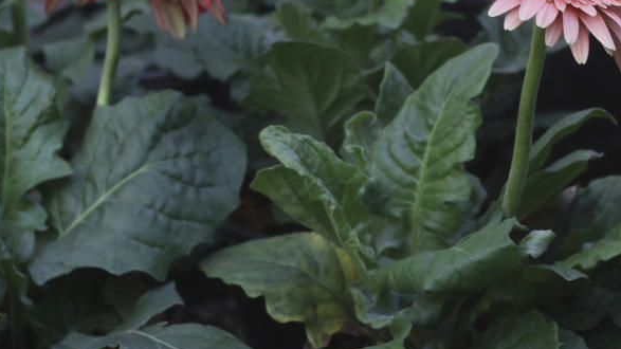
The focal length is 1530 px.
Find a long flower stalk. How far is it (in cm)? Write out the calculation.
Location: (524, 125)
Opposite edges: (509, 216), (539, 28)
Size in the image = √((539 - 509)² + (216 - 28)²) = 190 px
Real size ≈ 7.4 cm
Depth = focal length × real size / size in the image = 1530 × 7.4 / 190 = 59.6 cm
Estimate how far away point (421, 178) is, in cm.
64.1
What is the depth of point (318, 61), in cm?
71.6
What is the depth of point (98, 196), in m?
0.677
